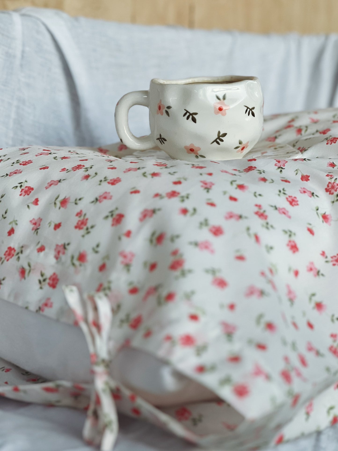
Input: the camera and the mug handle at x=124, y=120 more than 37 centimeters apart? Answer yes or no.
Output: yes
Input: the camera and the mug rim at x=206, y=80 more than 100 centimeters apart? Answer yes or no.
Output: no
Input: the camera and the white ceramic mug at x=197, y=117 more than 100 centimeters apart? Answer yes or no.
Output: no
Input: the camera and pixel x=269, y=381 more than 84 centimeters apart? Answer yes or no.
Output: no
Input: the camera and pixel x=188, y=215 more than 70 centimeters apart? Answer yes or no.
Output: no
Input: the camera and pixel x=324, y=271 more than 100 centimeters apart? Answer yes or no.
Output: no
